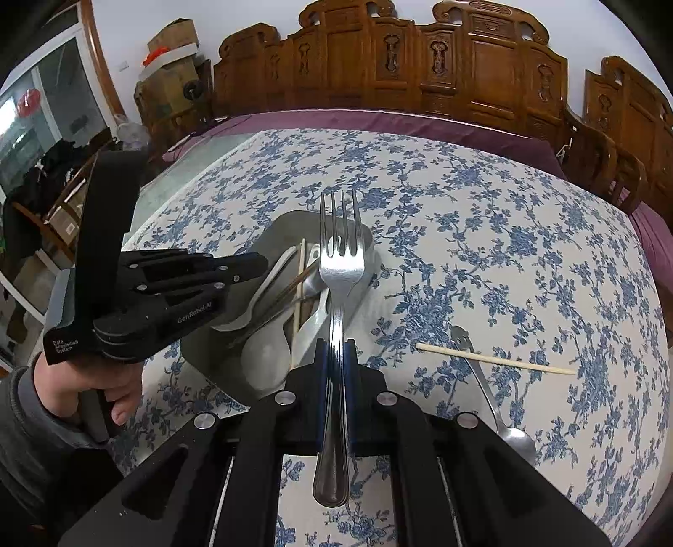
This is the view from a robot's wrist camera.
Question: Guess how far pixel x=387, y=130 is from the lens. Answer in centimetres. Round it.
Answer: 83 centimetres

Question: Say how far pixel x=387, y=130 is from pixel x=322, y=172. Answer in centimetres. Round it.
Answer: 56 centimetres

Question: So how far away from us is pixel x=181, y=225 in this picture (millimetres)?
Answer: 436 millimetres

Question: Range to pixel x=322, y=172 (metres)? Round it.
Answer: 0.46 metres

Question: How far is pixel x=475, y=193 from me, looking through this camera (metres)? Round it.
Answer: 0.36 metres

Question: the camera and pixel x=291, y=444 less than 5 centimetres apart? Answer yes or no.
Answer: No

